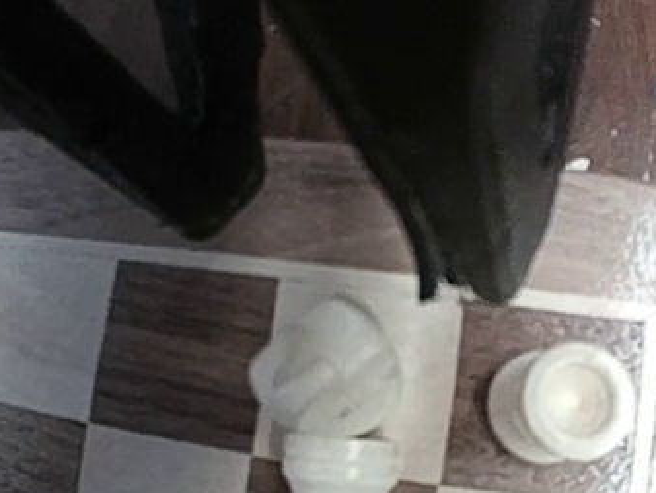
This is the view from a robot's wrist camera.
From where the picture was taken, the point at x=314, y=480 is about 3.4 inches away.
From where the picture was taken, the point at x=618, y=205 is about 4.1 inches away.
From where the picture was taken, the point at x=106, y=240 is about 4.6 inches away.
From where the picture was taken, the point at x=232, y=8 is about 3.1 inches away.
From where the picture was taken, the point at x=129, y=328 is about 4.4 inches away.
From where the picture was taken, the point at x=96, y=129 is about 2.6 inches away.
